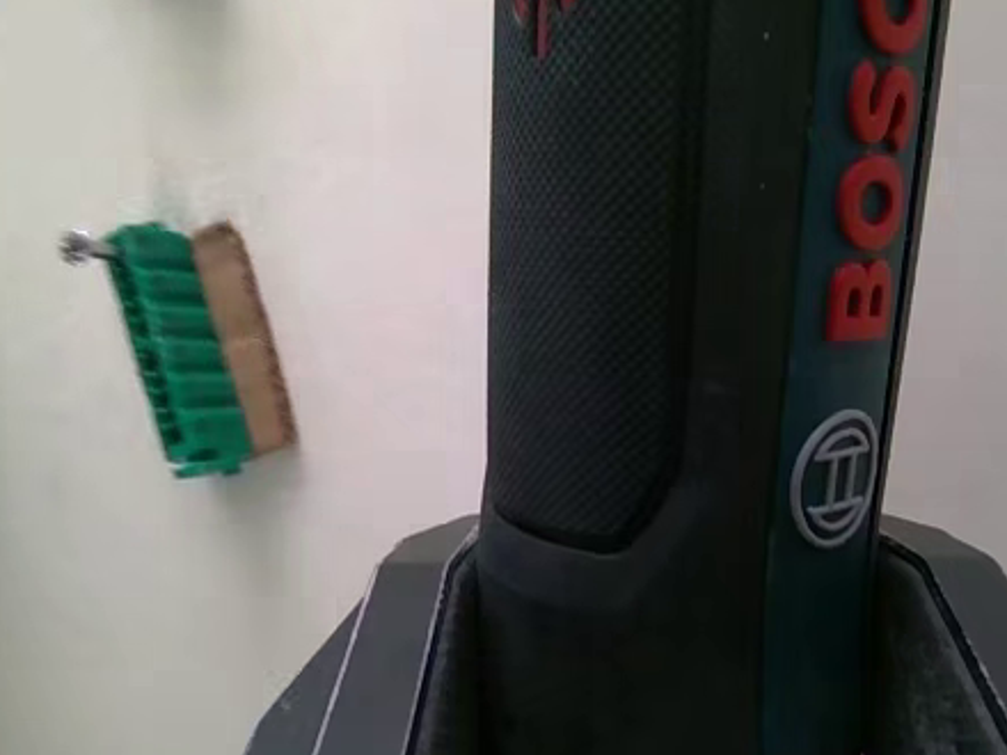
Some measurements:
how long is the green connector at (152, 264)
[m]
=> I'd guess 0.047 meters.
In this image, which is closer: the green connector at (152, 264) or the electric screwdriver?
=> The closer one is the electric screwdriver.
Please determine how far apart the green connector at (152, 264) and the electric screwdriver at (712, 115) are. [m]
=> I'd say 0.135 meters.
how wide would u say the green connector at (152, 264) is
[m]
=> Close to 0.014 meters.
